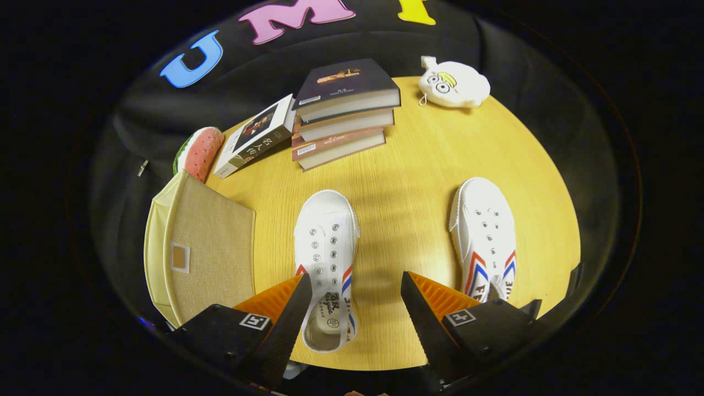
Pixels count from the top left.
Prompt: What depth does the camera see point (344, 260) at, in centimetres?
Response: It's roughly 19.7 cm from the lens.

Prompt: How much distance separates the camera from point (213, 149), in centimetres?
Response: Around 44.6 cm.

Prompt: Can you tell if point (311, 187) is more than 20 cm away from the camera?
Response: yes

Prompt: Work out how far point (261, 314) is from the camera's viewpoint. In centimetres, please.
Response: I'd estimate 7.6 cm.

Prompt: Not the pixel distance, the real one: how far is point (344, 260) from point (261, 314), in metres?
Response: Estimated: 0.128 m.

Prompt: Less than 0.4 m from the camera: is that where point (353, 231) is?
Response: yes

